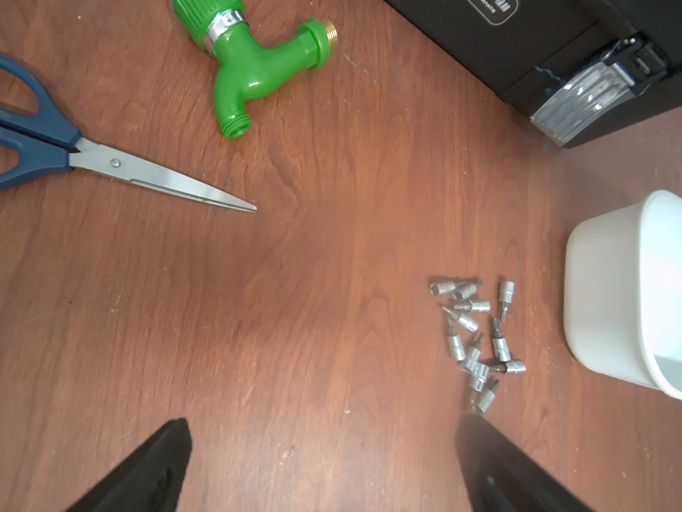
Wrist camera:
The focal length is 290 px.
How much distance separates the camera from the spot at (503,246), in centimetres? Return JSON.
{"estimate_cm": 28}
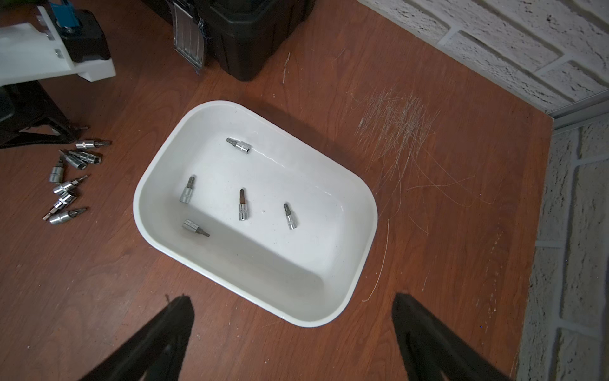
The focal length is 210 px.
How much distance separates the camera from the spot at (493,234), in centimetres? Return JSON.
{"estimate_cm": 35}
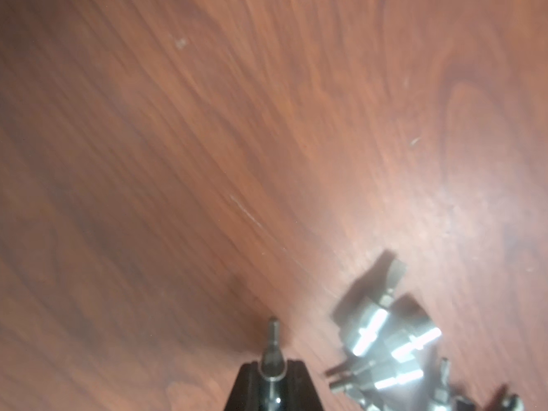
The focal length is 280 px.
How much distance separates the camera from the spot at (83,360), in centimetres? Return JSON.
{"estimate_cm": 11}
